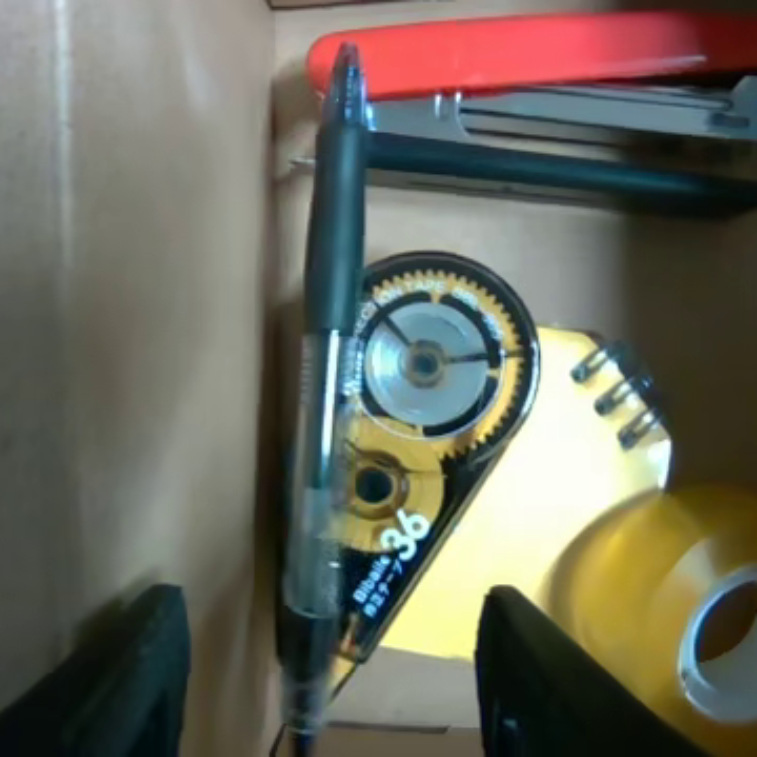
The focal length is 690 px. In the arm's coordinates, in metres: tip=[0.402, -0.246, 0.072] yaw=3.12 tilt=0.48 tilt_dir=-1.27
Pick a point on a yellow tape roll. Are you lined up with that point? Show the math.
Yellow tape roll: at (709, 612)
Spot straight below the gripper: (359, 540)
Gap right in the picture ≈ 0.071 m
Gap up in the picture ≈ -0.013 m
Picture right, in the arm's axes = (cos(yaw), sin(yaw)) = (cos(3.12), sin(3.12)) = (-1.000, 0.022)
Picture up, in the arm's axes = (-sin(yaw), cos(yaw)) = (-0.022, -1.000)
Move = gap right × picture right + gap up × picture up = 0.071 × (-1.000, 0.022) + (-0.013) × (-0.022, -1.000) = (-0.071, 0.015) m
Goal = tip + move = (0.402, -0.246) + (-0.071, 0.015) = (0.331, -0.231) m
Distance to move = √((-0.071)² + 0.015²) = 0.073 m
Lined up (within 0.02 m)? 0.073 ≥ 0.02, so no
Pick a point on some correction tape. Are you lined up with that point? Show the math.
Correction tape: at (423, 411)
Spot straight below the gripper: (359, 540)
Gap right in the picture ≈ 0.012 m
Gap up in the picture ≈ 0.027 m
Picture right, in the arm's axes = (cos(yaw), sin(yaw)) = (cos(3.12), sin(3.12)) = (-1.000, 0.022)
Picture up, in the arm's axes = (-sin(yaw), cos(yaw)) = (-0.022, -1.000)
Move = gap right × picture right + gap up × picture up = 0.012 × (-1.000, 0.022) + 0.027 × (-0.022, -1.000) = (-0.013, -0.027) m
Goal = tip + move = (0.402, -0.246) + (-0.013, -0.027) = (0.389, -0.273) m
Distance to move = √((-0.013)² + (-0.027)²) = 0.030 m
Lined up (within 0.02 m)? 0.030 ≥ 0.02, so no
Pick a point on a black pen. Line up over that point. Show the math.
Black pen: at (333, 316)
Spot straight below the gripper: (359, 540)
Gap right in the picture ≈ -0.002 m
Gap up in the picture ≈ 0.045 m
Picture right, in the arm's axes = (cos(yaw), sin(yaw)) = (cos(3.12), sin(3.12)) = (-1.000, 0.022)
Picture up, in the arm's axes = (-sin(yaw), cos(yaw)) = (-0.022, -1.000)
Move = gap right × picture right + gap up × picture up = -0.002 × (-1.000, 0.022) + 0.045 × (-0.022, -1.000) = (0.001, -0.045) m
Goal = tip + move = (0.402, -0.246) + (0.001, -0.045) = (0.403, -0.291) m
Distance to move = √(0.001² + (-0.045)²) = 0.045 m
Already lined up (within 0.02 m)? 0.045 ≥ 0.02, so no
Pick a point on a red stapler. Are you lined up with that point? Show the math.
Red stapler: at (554, 53)
Spot straight below the gripper: (359, 540)
Gap right in the picture ≈ 0.038 m
Gap up in the picture ≈ 0.097 m
Picture right, in the arm's axes = (cos(yaw), sin(yaw)) = (cos(3.12), sin(3.12)) = (-1.000, 0.022)
Picture up, in the arm's axes = (-sin(yaw), cos(yaw)) = (-0.022, -1.000)
Move = gap right × picture right + gap up × picture up = 0.038 × (-1.000, 0.022) + 0.097 × (-0.022, -1.000) = (-0.040, -0.096) m
Goal = tip + move = (0.402, -0.246) + (-0.040, -0.096) = (0.362, -0.342) m
Distance to move = √((-0.040)² + (-0.096)²) = 0.104 m
Lined up (within 0.02 m)? 0.104 ≥ 0.02, so no
